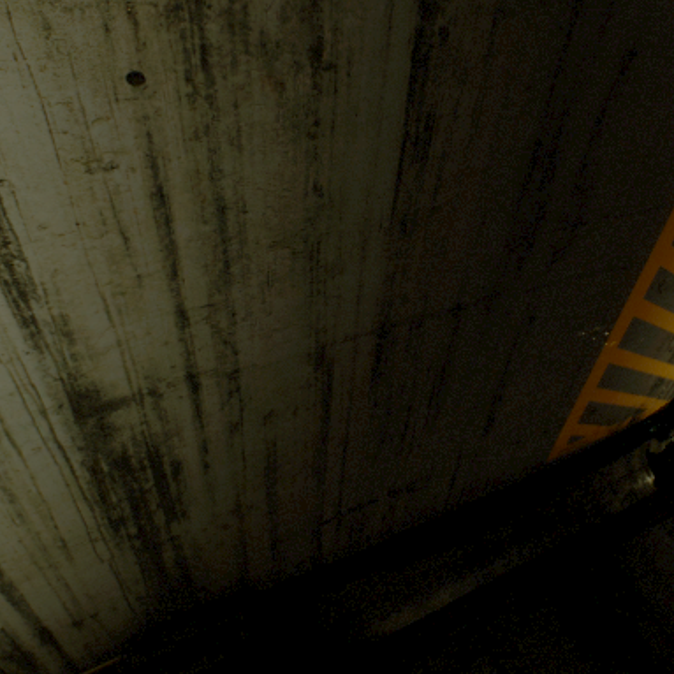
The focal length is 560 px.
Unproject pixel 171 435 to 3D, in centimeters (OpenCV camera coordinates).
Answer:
(-71, 42, 271)

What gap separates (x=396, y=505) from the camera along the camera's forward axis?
4257 millimetres

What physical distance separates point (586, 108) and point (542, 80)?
0.33m

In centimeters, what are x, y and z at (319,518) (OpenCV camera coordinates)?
(-8, 116, 388)

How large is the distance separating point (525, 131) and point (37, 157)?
1722mm

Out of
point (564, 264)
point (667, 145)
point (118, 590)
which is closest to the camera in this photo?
point (667, 145)

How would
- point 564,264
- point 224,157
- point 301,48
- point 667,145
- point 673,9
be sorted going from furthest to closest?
point 564,264 → point 667,145 → point 673,9 → point 224,157 → point 301,48

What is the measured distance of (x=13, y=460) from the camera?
245cm

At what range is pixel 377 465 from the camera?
370 centimetres

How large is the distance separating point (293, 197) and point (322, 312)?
628mm

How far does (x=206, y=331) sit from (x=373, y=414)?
49.5 inches

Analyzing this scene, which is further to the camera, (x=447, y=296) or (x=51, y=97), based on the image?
(x=447, y=296)

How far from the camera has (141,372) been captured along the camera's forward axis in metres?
2.37

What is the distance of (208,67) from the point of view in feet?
5.29

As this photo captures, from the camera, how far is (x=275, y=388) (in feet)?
9.04

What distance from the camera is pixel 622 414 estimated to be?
4.98 meters

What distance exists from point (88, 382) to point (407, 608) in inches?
150

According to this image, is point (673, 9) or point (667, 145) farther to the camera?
point (667, 145)

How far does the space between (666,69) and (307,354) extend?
2083mm

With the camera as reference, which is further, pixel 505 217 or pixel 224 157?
pixel 505 217

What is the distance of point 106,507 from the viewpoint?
2.90 meters

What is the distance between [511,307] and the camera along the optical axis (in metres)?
3.05

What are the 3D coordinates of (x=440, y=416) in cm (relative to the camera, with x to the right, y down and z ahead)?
(68, 49, 359)
